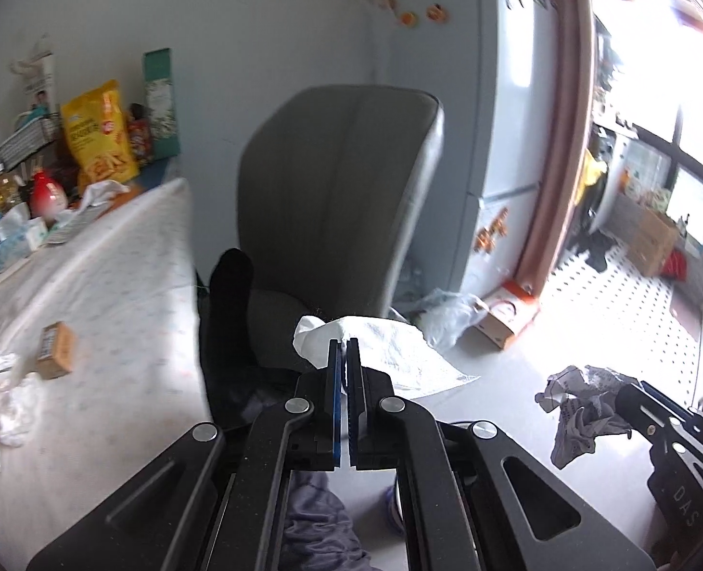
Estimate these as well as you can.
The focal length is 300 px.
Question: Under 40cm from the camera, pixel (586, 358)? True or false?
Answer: False

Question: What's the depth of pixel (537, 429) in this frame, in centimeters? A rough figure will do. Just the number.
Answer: 80

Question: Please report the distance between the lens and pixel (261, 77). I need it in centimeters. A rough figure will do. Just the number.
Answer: 77

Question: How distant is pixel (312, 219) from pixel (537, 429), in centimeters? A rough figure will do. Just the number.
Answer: 99

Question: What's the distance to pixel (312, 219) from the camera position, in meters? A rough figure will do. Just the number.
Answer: 0.55

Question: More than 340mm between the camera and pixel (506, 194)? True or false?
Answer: True

